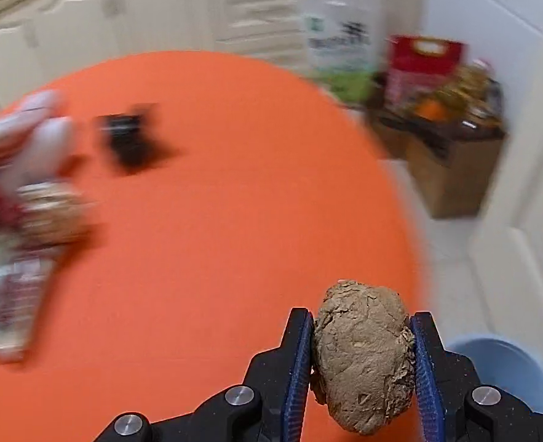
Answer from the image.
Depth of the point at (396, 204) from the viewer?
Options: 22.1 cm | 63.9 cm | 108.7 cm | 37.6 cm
22.1 cm

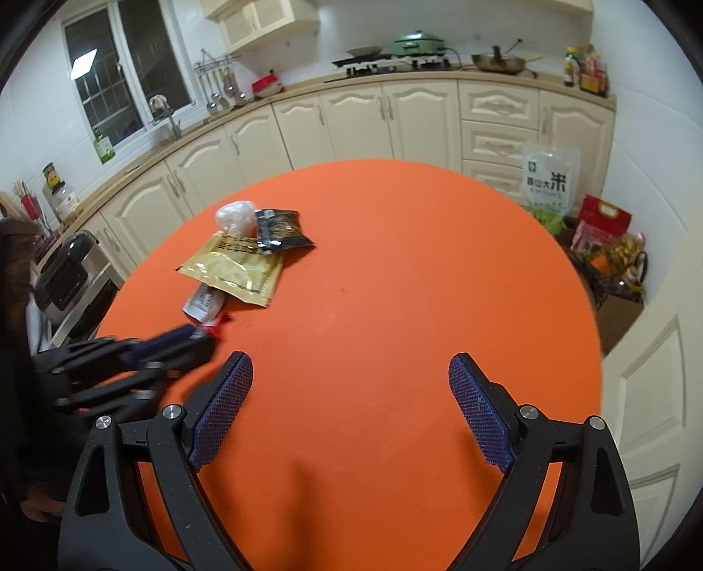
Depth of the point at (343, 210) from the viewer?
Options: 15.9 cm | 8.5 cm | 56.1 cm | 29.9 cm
29.9 cm

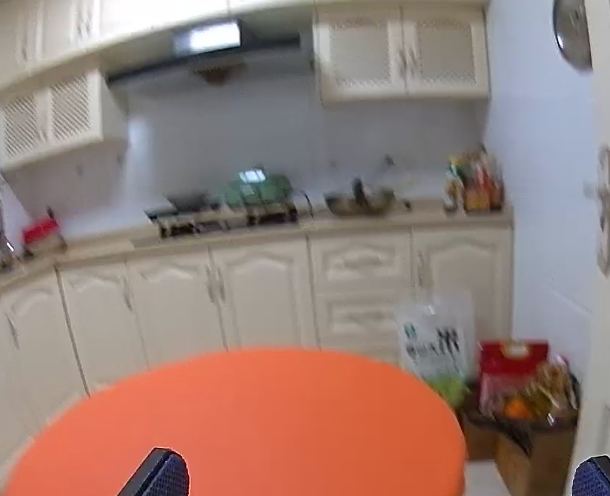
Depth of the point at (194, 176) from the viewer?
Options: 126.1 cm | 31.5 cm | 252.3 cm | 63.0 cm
252.3 cm

